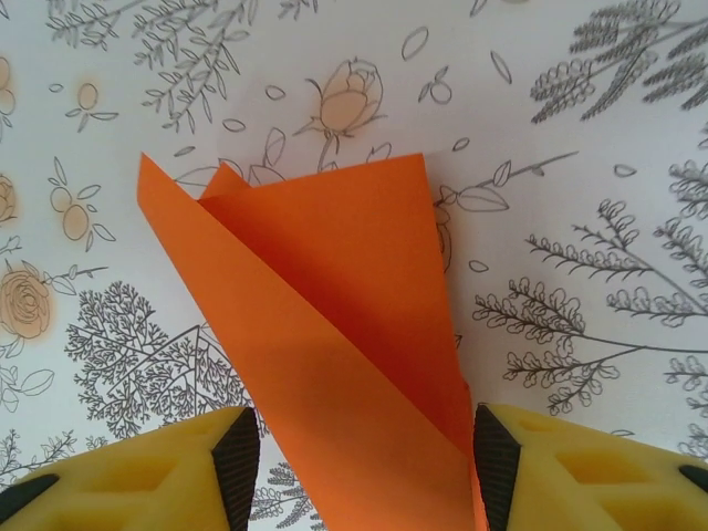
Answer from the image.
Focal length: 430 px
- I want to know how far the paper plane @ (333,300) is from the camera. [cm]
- 11.1 centimeters
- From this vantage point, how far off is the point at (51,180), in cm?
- 14.9 centimeters
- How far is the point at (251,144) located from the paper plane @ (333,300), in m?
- 0.051 meters
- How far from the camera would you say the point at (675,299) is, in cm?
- 9.3 centimeters
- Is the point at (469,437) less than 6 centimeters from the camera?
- No
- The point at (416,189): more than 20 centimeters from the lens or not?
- No
